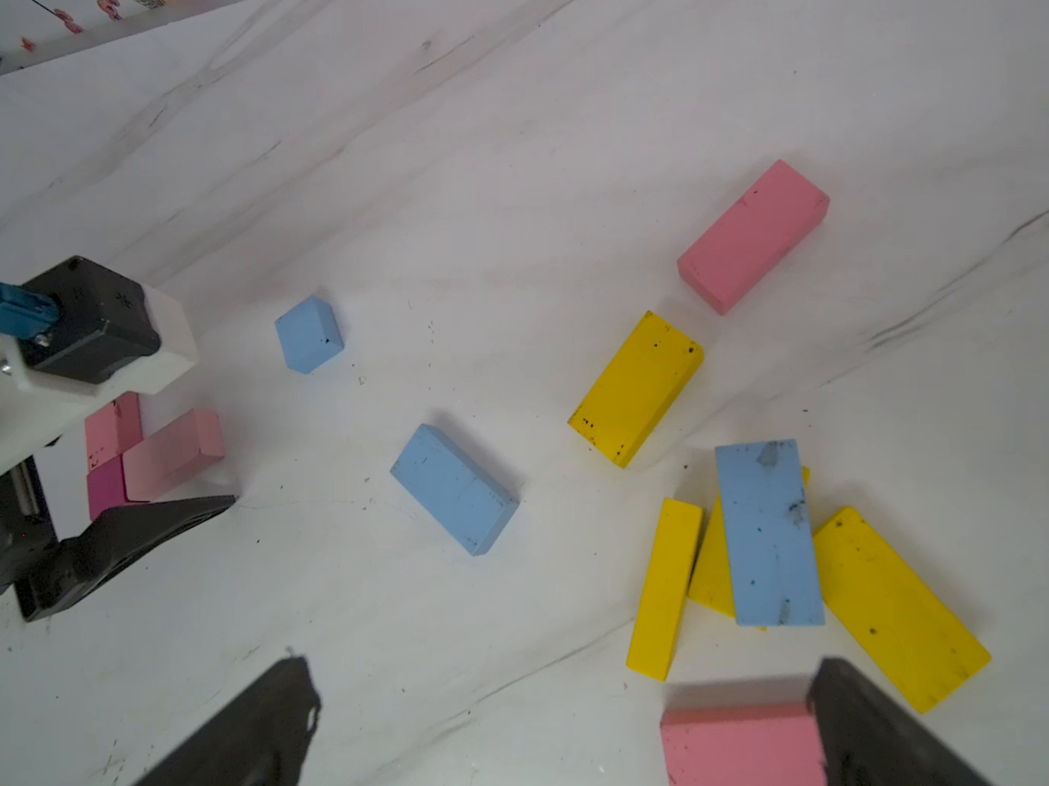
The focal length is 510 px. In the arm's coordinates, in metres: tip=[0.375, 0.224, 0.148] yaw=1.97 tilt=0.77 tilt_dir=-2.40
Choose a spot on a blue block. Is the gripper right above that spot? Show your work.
Blue block: pixel (760, 473)
Spot straight below the gripper: (644, 619)
Offset right in the image ≈ 0.045 m
Offset up in the image ≈ 0.049 m
Image right, in the arm's axes = (cos(yaw), sin(yaw)) = (cos(1.97), sin(1.97)) = (-0.389, 0.921)
Image up, in the arm's axes = (-sin(yaw), cos(yaw)) = (-0.921, -0.389)
Move = offset right × image right + offset up × image up = 0.045 × (-0.389, 0.921) + 0.049 × (-0.921, -0.389) = (-0.063, 0.022) m
New position = tip + move = (0.375, 0.224) + (-0.063, 0.022) = (0.312, 0.246) m
Distance to move = √((-0.063)² + 0.022²) = 0.067 m
Lined up (within 0.02 m)? 0.067 ≥ 0.02, so no
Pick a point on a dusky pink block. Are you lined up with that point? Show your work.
Dusky pink block: pixel (775, 214)
Spot straight below the gripper: (644, 619)
Offset right in the image ≈ 0.060 m
Offset up in the image ≈ 0.155 m
Image right, in the arm's axes = (cos(yaw), sin(yaw)) = (cos(1.97), sin(1.97)) = (-0.389, 0.921)
Image up, in the arm's axes = (-sin(yaw), cos(yaw)) = (-0.921, -0.389)
Move = offset right × image right + offset up × image up = 0.060 × (-0.389, 0.921) + 0.155 × (-0.921, -0.389) = (-0.166, -0.005) m
New position = tip + move = (0.375, 0.224) + (-0.166, -0.005) = (0.209, 0.219) m
Distance to move = √((-0.166)² + (-0.005)²) = 0.166 m
Lined up (within 0.02 m)? 0.166 ≥ 0.02, so no
